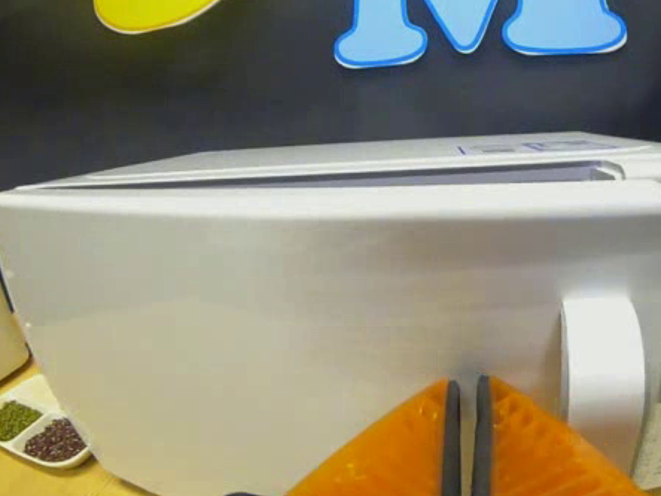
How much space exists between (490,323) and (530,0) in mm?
473

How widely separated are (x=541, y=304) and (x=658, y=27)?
1.616ft

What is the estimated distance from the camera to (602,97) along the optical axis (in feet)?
1.439

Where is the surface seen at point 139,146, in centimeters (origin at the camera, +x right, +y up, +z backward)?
(-26.2, 14.0, -60.5)

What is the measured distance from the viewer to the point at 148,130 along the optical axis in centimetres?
59.6

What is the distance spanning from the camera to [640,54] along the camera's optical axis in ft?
1.349

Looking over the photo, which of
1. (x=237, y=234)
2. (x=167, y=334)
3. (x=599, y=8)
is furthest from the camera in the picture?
(x=599, y=8)

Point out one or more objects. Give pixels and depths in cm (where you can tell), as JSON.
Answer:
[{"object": "white vertical handle", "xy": [603, 365]}, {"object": "white microwave", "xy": [343, 306], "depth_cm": 15.1}]

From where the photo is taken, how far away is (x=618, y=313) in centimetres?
12.4

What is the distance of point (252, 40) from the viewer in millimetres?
532

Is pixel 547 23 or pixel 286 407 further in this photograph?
pixel 547 23

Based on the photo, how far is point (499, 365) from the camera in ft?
0.470

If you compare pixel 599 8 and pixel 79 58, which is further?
pixel 79 58

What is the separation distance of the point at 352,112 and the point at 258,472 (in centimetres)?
43.7

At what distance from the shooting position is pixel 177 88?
571 mm

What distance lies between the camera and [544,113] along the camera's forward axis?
1.518ft

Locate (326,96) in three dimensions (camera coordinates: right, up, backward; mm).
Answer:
(-10, 193, -525)
